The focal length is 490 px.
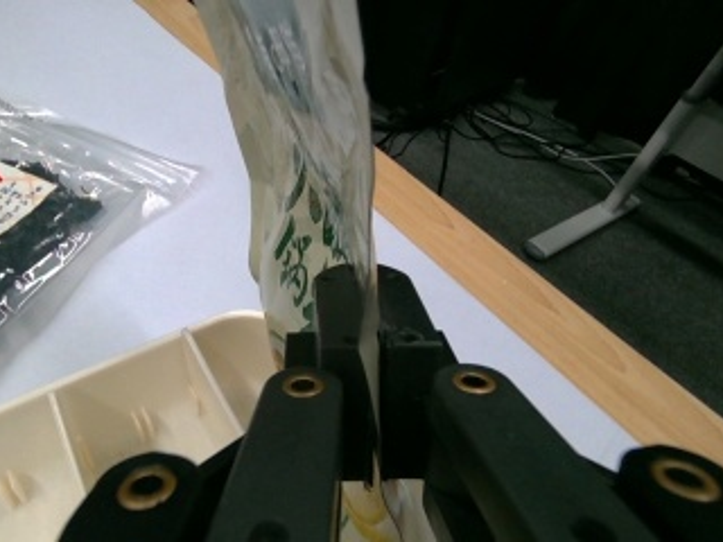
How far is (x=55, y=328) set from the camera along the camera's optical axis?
9.02 inches

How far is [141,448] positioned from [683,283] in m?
1.599

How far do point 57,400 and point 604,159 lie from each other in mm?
1915

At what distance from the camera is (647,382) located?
12.16 inches

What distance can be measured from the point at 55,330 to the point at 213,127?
0.655 ft

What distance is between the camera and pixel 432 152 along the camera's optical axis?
1.670 meters

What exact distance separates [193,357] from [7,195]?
0.566 ft

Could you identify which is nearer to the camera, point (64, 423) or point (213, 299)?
point (64, 423)

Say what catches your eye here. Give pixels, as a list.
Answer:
- cream tray [66, 452]
- green-printed packet [312, 159]

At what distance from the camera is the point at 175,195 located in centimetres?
30.4

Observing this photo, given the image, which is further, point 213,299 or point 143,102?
point 143,102

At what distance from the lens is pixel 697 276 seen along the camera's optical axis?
1.487 m

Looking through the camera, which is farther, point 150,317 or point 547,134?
point 547,134

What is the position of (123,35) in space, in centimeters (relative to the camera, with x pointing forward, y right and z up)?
(43.8, -22.3, 22.1)

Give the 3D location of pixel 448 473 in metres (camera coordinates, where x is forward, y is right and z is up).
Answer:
(0.070, 0.012, -0.028)

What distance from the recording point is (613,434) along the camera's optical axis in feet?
0.852

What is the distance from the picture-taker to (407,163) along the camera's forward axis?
1596mm

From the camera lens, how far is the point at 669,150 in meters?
1.410
